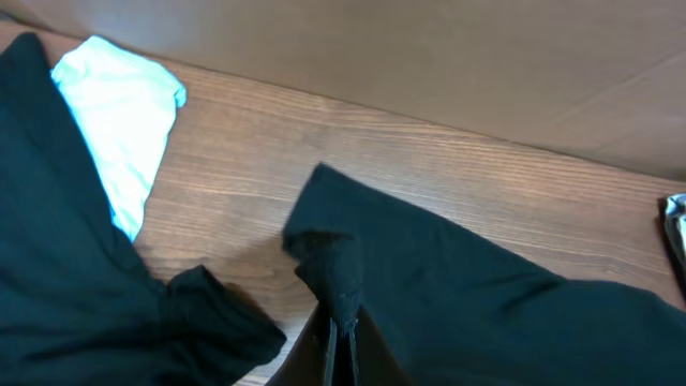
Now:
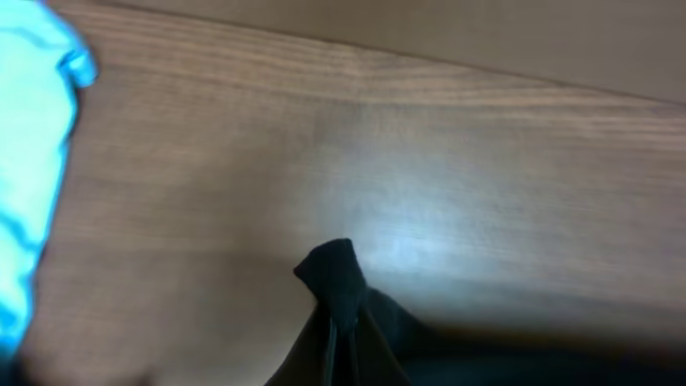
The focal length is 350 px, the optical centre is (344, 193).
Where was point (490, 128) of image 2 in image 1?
[395, 142]
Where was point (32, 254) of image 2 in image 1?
[147, 190]
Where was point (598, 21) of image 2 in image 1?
[450, 93]
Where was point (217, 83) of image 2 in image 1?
[250, 110]
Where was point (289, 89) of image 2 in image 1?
[289, 116]
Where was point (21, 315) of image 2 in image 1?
[139, 221]
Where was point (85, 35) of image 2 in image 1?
[181, 81]
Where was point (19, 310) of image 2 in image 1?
[139, 217]
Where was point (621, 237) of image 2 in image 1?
[463, 202]
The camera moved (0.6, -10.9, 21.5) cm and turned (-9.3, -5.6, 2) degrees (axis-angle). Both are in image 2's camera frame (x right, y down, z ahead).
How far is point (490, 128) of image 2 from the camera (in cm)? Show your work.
Match in image 1: (395, 142)
Lens distortion: small
Without the rotation = (395, 142) rotated by (9.3, 5.6, -2) degrees = (430, 78)
Shift in x = 430 - 490 = -60 px
Pixels from centre = 430 - 344 = 86 px
Depth = (focal length × move right - pixels from centre × move ahead) / shift = (350 × 0.6 - 86 × 21.5) / (-60) = (210 - 1849) / (-60) = -1639 / (-60) = 27.3 cm
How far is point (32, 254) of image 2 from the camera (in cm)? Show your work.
Match in image 1: (147, 190)
Lens distortion: small
Without the rotation = (147, 190) rotated by (9.3, 5.6, -2) degrees = (187, 140)
Shift in x = 187 - 32 = 155 px
Pixels from centre = 187 - 344 = -157 px
Depth = (focal length × move right - pixels from centre × move ahead) / shift = (350 × 0.6 - (-157) × 21.5) / 155 = (210 - (-3375.5)) / 155 = 3585.5 / 155 = 23.1 cm
